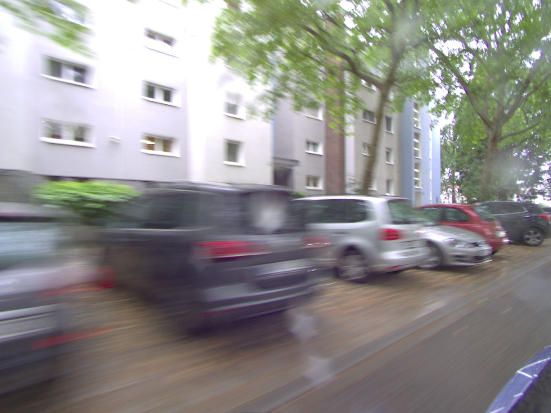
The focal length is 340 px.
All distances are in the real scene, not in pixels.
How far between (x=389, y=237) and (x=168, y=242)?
394 cm

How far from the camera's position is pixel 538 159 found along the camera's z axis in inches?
1949

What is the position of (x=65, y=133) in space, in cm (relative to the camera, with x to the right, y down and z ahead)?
(-972, -328, 1519)

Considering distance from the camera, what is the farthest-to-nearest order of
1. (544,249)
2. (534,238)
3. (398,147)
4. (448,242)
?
(398,147)
(534,238)
(544,249)
(448,242)

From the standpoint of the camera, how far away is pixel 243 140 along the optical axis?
67.1 ft

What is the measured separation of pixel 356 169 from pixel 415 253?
70.9 feet

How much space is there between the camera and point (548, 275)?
7.69m

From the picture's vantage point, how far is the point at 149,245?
428cm

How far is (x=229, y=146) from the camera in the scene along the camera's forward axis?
20338mm

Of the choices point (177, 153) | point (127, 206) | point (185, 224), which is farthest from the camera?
point (177, 153)

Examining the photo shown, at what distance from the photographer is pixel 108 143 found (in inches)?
642

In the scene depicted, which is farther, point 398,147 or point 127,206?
point 398,147

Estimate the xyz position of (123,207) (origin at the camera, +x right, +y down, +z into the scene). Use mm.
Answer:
(-2425, 18, 5312)

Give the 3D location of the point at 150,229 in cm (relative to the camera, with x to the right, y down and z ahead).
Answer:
(-160, 29, 427)

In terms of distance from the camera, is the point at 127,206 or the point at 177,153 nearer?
the point at 127,206

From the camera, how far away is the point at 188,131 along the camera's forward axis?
19.4 meters

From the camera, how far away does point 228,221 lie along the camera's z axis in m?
3.43

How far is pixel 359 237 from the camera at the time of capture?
21.3ft

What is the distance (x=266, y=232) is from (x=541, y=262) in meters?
9.15

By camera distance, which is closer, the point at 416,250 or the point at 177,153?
the point at 416,250

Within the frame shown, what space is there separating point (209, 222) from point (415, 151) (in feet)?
106

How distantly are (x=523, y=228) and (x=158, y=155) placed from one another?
16618 mm

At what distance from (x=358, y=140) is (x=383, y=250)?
22723 mm
